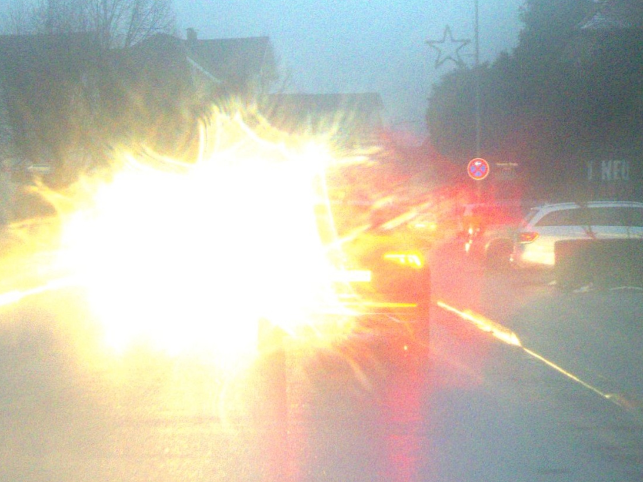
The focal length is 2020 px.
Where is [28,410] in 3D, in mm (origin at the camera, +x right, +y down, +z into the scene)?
(-2213, 1272, 15278)

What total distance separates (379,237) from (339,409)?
1749 millimetres

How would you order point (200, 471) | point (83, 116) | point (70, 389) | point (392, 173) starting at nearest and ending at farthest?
1. point (200, 471)
2. point (70, 389)
3. point (392, 173)
4. point (83, 116)

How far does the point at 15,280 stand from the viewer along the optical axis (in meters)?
42.9

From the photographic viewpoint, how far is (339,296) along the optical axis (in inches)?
789

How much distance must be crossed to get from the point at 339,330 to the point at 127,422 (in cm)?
575

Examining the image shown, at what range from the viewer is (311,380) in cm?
2006

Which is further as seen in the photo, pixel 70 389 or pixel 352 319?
pixel 352 319

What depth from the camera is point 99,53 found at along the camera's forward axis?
68.6m

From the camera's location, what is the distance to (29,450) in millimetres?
12895

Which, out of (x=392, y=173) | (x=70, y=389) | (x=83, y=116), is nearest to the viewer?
(x=70, y=389)

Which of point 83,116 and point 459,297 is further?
point 83,116

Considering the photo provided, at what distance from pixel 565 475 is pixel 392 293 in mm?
8508

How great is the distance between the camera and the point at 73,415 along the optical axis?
15.1 meters

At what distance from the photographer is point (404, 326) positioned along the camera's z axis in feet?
65.6

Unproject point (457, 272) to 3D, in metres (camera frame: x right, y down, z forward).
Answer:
(1.36, 0.31, 20.08)

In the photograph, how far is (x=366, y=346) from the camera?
65.5 feet

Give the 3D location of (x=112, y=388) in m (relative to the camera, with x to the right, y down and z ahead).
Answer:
(-1.79, 1.26, 17.34)

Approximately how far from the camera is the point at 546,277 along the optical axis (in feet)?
125

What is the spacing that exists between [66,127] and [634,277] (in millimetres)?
34074

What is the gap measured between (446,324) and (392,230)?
1.08m

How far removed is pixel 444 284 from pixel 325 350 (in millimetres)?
1349

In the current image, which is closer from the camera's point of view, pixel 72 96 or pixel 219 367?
pixel 219 367
